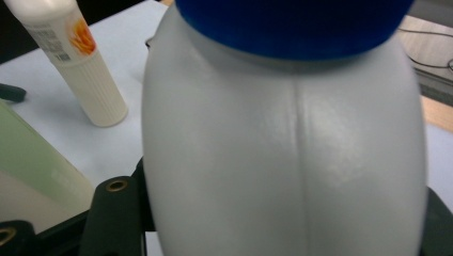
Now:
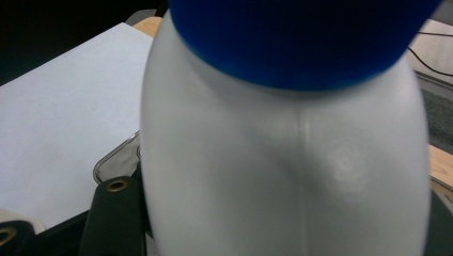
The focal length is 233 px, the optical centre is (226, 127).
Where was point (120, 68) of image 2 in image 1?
[150, 24]
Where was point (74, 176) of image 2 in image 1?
[126, 71]
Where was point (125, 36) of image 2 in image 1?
[150, 8]
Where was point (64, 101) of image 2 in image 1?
[116, 39]
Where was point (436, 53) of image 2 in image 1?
[420, 48]
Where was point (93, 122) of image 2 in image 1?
[135, 49]
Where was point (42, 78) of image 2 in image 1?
[101, 28]
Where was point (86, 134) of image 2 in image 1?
[131, 54]
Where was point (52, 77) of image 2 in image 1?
[108, 28]
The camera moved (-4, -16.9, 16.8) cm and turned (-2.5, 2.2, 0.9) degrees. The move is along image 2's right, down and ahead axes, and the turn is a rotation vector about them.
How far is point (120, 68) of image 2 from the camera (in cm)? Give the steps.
In image 1: (150, 24)
Lens distortion: small
With the camera's turn undone = (150, 24) rotated by (2.5, -2.2, -0.9) degrees = (137, 11)
Shift in y = 11 - 68 = -57 px
Pixels from centre = 11 - 127 = -116 px
Depth = (focal length * move down - pixels from centre * move ahead) / shift = (233 * (-16.9) - (-116) * 16.8) / (-57) = (-3937.7 - (-1948.8)) / (-57) = -1988.9 / (-57) = 34.9 cm
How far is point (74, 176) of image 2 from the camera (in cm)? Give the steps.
In image 1: (126, 71)
Lens distortion: small
With the camera's turn undone = (126, 71) rotated by (2.5, -2.2, -0.9) degrees = (113, 61)
Shift in y = 61 - 176 = -115 px
Pixels from centre = 61 - 127 = -66 px
Depth = (focal length * move down - pixels from centre * move ahead) / shift = (233 * (-16.9) - (-66) * 16.8) / (-115) = (-3937.7 - (-1108.8)) / (-115) = -2828.9 / (-115) = 24.6 cm
